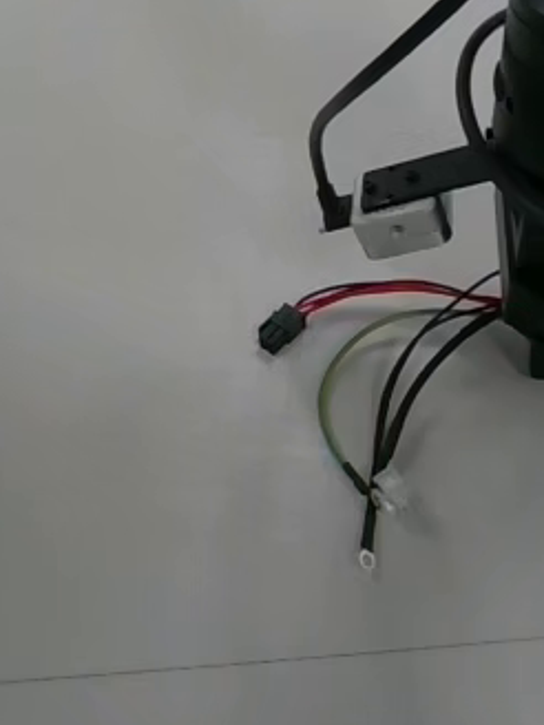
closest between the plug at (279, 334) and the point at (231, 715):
the point at (231, 715)
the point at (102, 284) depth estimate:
47.2 cm
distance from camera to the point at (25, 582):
37.0 cm
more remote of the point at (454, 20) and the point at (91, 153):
the point at (454, 20)
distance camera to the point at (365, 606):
36.7 cm
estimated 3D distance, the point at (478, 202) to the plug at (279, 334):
16.7 cm
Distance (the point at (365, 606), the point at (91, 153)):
32.7 cm
